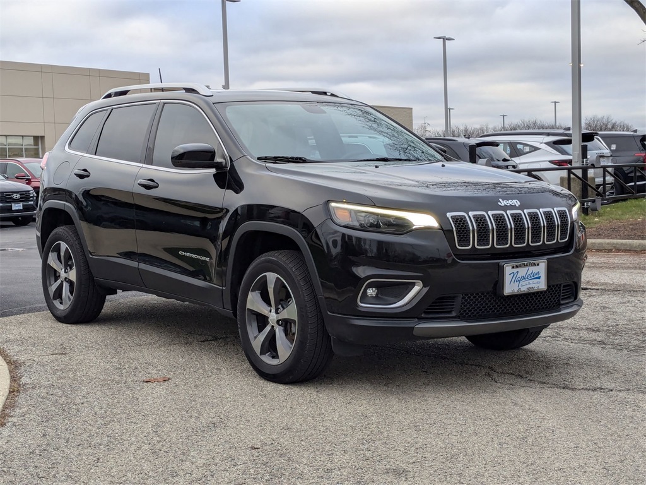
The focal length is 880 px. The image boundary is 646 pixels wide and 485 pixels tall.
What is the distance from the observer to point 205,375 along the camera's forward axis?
5.52 meters

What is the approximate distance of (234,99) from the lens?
20.4ft

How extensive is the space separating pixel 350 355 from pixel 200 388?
94 cm

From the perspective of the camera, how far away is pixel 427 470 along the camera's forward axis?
150 inches

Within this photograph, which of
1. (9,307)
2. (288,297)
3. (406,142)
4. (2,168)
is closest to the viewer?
(288,297)

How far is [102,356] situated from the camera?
6098mm

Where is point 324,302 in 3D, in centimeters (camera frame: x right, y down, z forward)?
(1, 33, 486)

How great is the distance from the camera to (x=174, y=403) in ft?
16.0

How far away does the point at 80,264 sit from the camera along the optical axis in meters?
7.03

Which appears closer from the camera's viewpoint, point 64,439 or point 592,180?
point 64,439

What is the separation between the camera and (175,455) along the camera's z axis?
4059mm

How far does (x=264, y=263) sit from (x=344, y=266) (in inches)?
26.0

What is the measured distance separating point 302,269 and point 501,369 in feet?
4.99

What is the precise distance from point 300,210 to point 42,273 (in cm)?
344

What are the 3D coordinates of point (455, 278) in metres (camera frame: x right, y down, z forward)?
(0.71, 0.19, 4.74)

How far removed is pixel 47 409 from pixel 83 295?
91.4 inches

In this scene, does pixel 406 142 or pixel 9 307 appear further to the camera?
pixel 9 307

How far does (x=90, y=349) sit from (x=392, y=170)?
8.43 feet

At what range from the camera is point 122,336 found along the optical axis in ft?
22.3

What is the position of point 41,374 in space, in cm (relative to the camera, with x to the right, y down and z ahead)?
(-180, 84, 561)

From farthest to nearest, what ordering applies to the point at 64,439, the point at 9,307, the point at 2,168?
the point at 2,168, the point at 9,307, the point at 64,439

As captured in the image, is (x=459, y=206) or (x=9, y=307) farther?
(x=9, y=307)

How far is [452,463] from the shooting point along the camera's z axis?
153 inches
